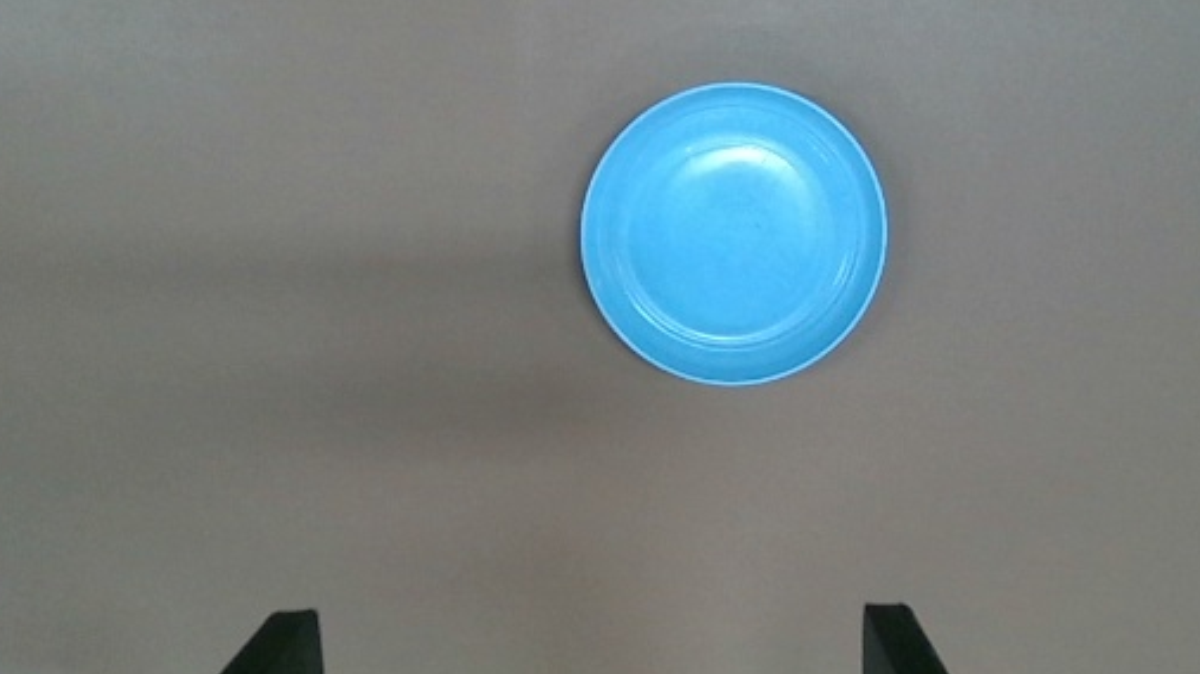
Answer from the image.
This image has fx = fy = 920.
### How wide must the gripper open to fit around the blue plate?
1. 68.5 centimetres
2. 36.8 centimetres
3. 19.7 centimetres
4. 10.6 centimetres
3

